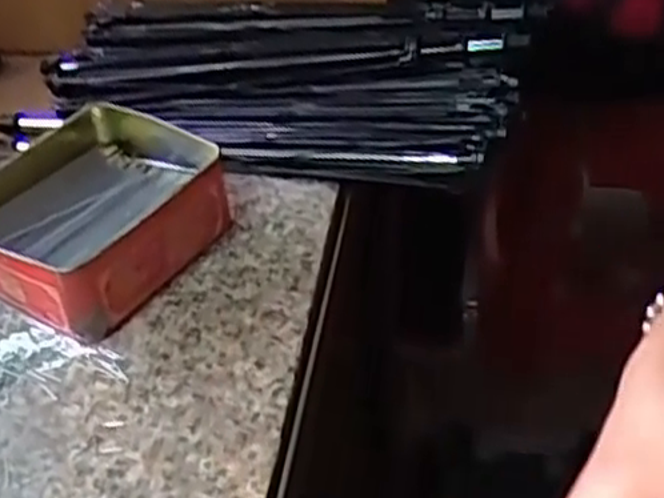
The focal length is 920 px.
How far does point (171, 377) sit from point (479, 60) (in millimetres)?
258

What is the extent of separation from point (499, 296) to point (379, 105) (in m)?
0.95

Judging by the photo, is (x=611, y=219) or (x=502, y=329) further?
(x=502, y=329)

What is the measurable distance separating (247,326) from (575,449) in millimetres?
961

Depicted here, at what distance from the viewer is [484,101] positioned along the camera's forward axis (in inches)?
20.62

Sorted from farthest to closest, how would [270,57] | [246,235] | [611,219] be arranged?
[611,219] > [270,57] > [246,235]

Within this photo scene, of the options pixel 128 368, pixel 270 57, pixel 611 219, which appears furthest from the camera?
pixel 611 219

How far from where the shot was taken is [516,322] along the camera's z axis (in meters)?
1.51

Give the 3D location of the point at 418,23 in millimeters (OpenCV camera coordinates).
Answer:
(53, -139, 567)

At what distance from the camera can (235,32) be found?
57.1 centimetres

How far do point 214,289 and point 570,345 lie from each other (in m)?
1.21

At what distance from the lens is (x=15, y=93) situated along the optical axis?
67.8 cm

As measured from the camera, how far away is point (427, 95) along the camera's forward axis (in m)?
0.54

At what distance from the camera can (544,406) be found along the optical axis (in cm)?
168.8

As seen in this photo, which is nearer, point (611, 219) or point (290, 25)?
point (290, 25)

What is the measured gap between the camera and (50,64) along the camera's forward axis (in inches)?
27.23

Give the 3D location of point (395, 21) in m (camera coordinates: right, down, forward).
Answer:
(0.039, -0.139, 0.563)

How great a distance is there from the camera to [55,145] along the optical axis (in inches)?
20.12

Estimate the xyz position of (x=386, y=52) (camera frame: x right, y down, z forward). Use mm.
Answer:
(31, -114, 537)

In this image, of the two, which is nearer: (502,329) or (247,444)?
(247,444)

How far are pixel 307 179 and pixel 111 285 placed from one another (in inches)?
5.70

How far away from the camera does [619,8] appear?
0.85m
